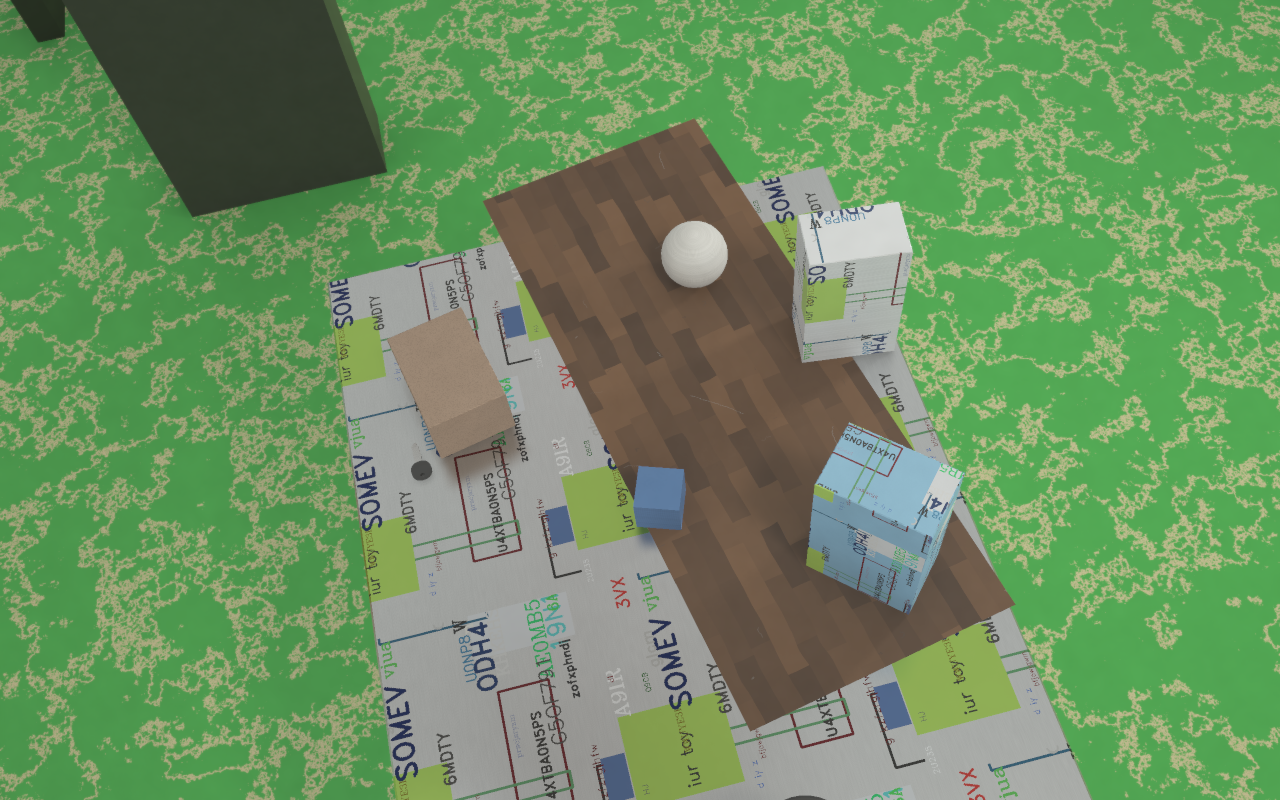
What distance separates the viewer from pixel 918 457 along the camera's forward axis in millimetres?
961

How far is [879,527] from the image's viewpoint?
37.69 inches

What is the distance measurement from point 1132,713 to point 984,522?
35.5 centimetres

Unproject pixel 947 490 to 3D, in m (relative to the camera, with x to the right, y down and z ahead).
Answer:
(0.236, 0.069, 0.945)

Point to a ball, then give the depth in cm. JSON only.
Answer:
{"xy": [694, 254], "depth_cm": 120.3}

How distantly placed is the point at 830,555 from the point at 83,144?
82.50 inches

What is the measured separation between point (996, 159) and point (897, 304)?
1.345 m

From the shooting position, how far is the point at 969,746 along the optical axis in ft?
3.288

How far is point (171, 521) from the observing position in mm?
2076

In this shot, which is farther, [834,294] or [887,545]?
[834,294]

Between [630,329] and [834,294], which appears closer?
[834,294]

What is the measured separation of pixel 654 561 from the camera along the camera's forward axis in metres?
1.106

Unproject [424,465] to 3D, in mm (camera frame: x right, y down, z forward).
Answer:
(-205, 62, 1170)

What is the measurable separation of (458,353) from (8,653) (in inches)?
49.26

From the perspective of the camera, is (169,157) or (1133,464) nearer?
(1133,464)

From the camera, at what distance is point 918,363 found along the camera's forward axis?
6.980ft

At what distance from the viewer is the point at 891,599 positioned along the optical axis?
41.52 inches

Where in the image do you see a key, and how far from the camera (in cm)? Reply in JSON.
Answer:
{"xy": [420, 465], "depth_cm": 117.0}

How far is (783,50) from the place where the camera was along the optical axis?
8.317 ft
